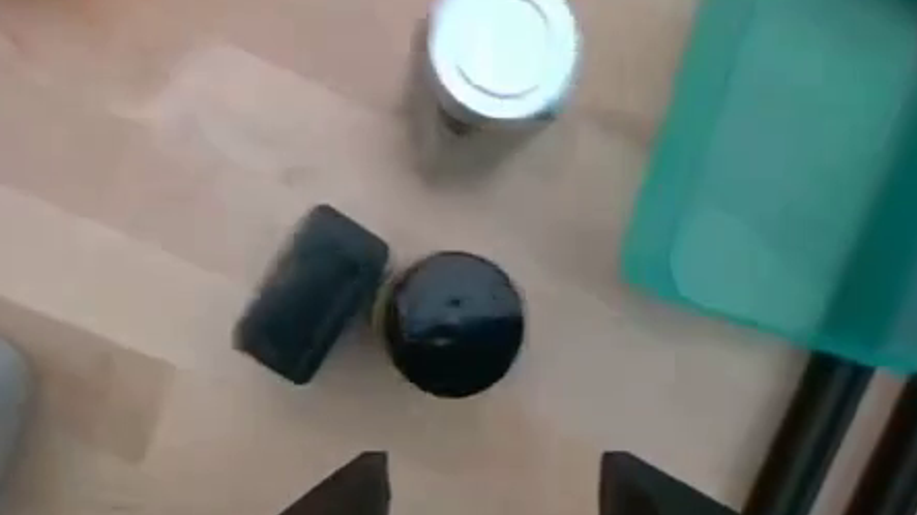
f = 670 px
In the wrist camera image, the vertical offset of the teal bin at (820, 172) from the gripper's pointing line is 28mm up.
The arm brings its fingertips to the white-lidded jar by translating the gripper 11mm right, 73mm up and 120mm forward.
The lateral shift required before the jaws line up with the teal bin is 179mm right.
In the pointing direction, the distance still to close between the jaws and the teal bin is 239mm.
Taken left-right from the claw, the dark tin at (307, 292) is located 51mm left.
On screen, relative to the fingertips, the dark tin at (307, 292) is higher.
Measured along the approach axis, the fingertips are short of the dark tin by 120mm.
